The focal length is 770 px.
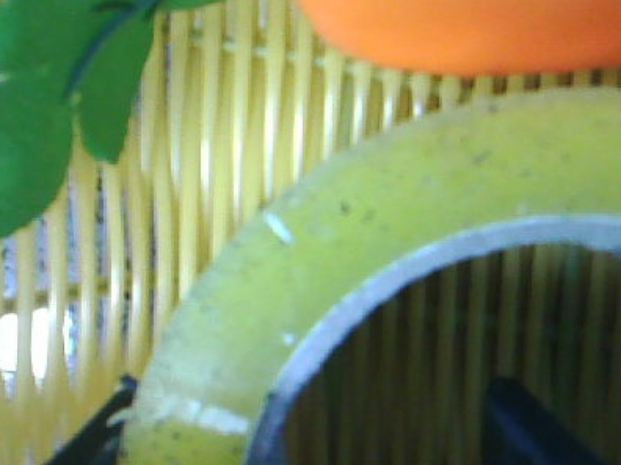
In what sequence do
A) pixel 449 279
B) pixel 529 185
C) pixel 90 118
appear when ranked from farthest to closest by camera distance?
pixel 449 279, pixel 90 118, pixel 529 185

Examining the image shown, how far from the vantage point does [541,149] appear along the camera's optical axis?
0.090 metres

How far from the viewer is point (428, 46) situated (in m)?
0.120

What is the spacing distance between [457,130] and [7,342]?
0.080 metres

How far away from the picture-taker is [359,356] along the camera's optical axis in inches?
5.82

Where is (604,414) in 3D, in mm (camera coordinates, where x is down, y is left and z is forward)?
(35, -56, 147)

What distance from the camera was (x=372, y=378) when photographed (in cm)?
14.8

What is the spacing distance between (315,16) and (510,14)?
0.029 m

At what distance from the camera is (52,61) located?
4.37 inches

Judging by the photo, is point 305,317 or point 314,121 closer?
point 305,317

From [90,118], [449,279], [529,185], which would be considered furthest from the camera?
[449,279]

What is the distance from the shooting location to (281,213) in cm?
9.2

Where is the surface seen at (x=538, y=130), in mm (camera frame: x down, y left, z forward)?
(-12, -27, 90)

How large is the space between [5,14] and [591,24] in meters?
0.083

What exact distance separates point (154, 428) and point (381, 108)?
0.254 ft

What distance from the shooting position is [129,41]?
4.82 inches

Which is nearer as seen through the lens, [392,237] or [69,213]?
[392,237]

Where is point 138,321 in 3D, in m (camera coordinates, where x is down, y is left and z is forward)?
(0.017, 0.032, 0.142)

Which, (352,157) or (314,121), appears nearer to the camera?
(352,157)

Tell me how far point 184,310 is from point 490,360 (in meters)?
0.075

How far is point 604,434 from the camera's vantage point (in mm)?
147

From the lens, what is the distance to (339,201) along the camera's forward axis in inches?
3.59

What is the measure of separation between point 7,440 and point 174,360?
5.0 cm
